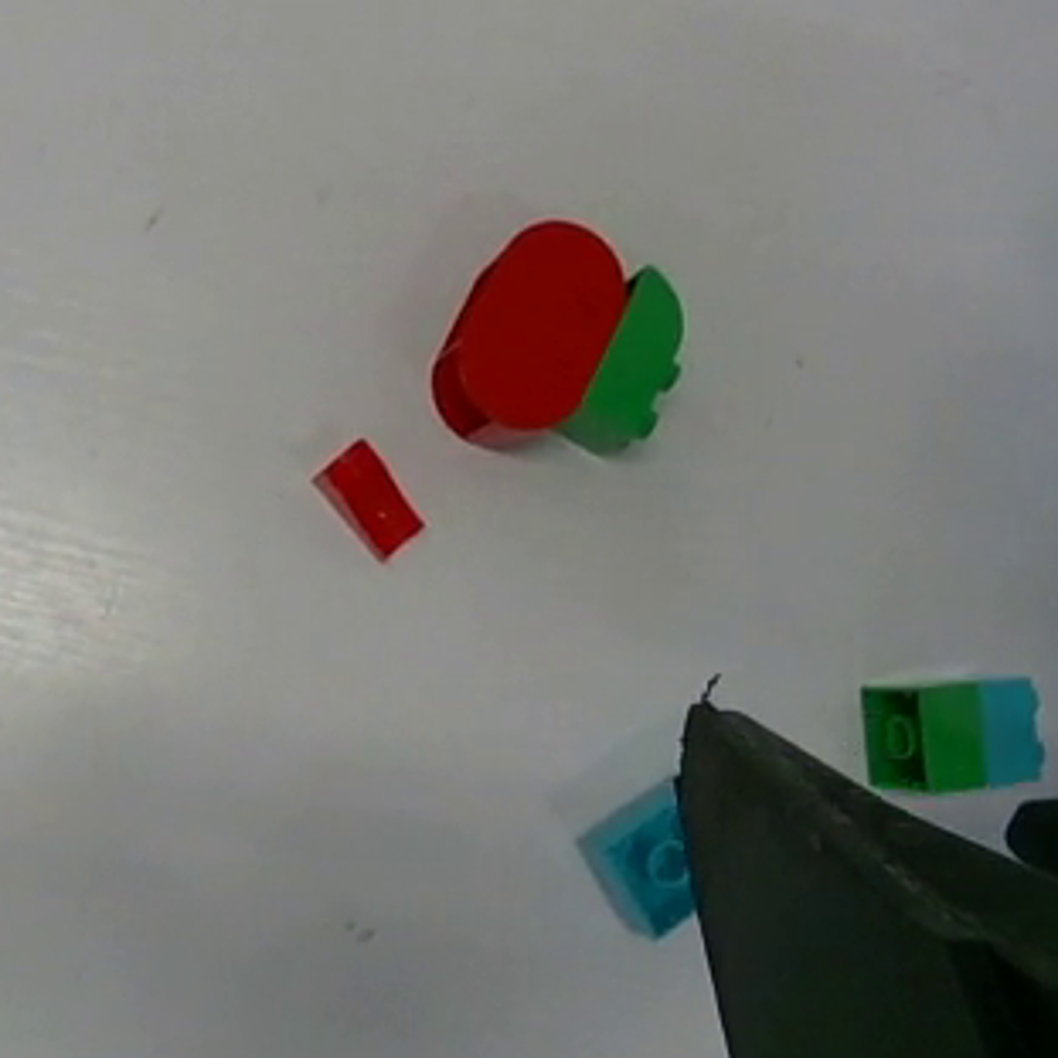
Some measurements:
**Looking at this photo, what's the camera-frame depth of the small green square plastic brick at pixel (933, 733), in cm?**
The depth is 38.9 cm.

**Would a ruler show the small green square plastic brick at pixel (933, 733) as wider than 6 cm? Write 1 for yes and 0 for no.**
0

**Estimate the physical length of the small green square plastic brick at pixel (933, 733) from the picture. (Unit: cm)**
4.8 cm or so.

